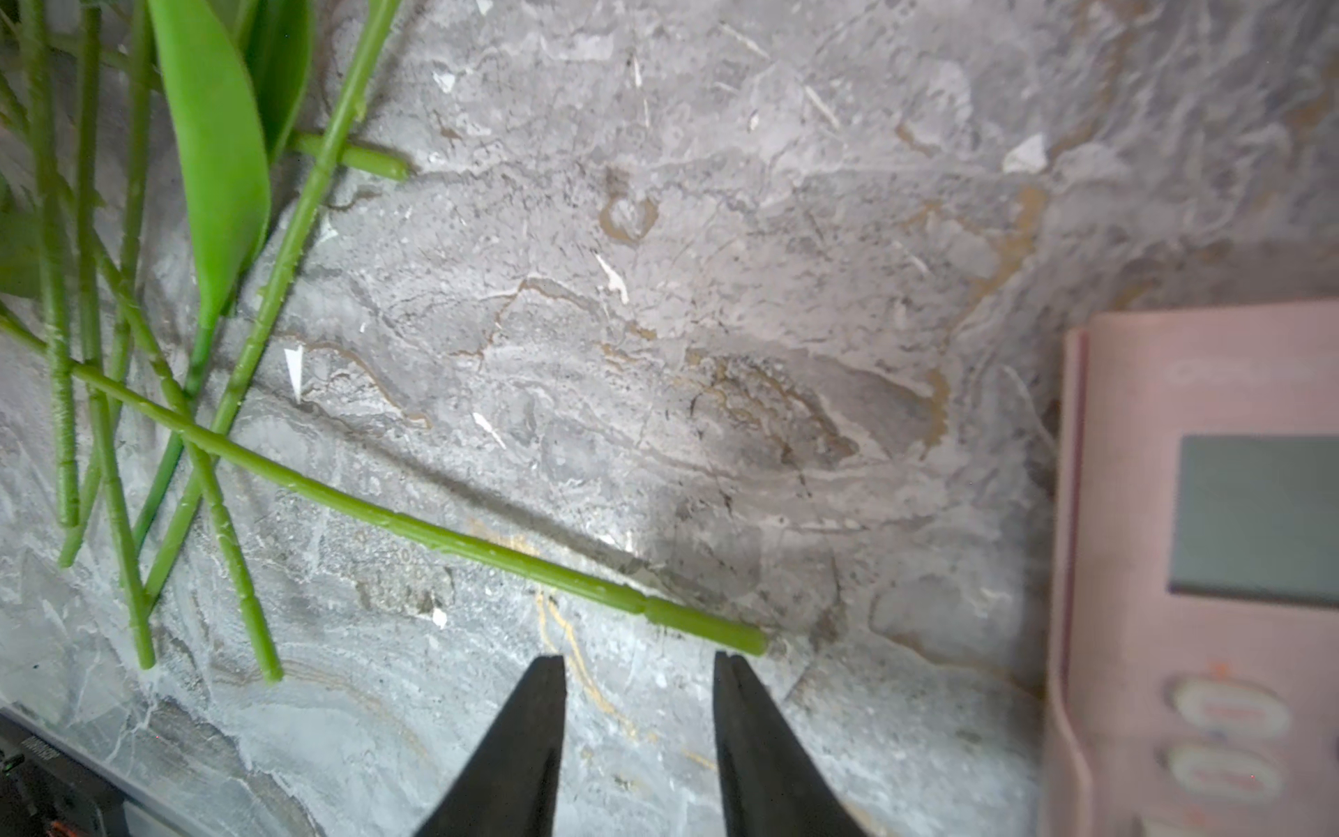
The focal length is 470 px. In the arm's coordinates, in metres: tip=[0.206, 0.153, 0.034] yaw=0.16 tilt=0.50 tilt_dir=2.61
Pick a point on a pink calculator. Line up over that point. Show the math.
Pink calculator: at (1195, 580)
Spot straight below the gripper: (686, 610)
Error right in the picture ≈ 0.084 m
Error up in the picture ≈ 0.032 m
Picture right, in the arm's axes = (cos(yaw), sin(yaw)) = (cos(0.16), sin(0.16)) = (0.987, 0.159)
Picture up, in the arm's axes = (-sin(yaw), cos(yaw)) = (-0.159, 0.987)
Move = error right × picture right + error up × picture up = 0.084 × (0.987, 0.159) + 0.032 × (-0.159, 0.987) = (0.078, 0.045) m
Goal = tip + move = (0.206, 0.153) + (0.078, 0.045) = (0.284, 0.198) m
Distance to move = √(0.078² + 0.045²) = 0.090 m
Already lined up (within 0.02 m)? 0.090 ≥ 0.02, so no
